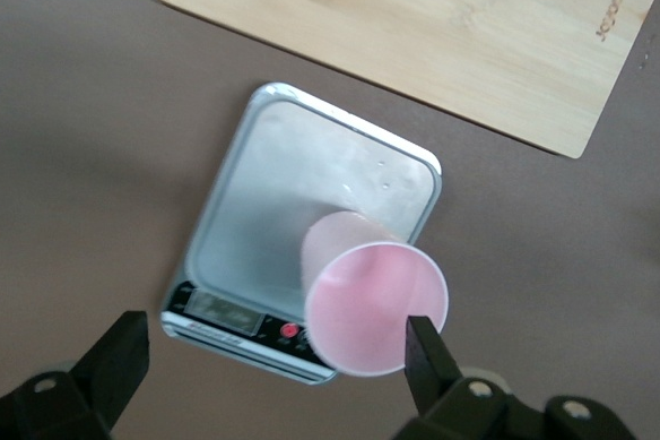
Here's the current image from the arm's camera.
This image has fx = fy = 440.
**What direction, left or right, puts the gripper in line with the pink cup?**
Right.

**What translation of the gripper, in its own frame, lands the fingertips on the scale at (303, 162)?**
Right: 0.009 m, up: 0.058 m, forward: 0.131 m.

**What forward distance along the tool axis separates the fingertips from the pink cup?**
0.127 m.

